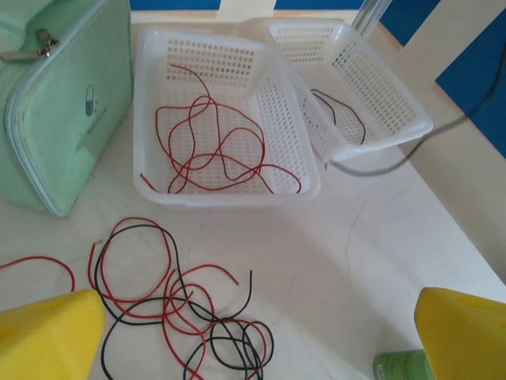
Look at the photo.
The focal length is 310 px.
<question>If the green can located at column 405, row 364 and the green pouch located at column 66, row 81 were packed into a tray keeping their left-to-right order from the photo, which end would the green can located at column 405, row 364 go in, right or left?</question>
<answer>right</answer>
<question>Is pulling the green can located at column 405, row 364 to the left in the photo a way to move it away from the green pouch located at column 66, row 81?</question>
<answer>no</answer>
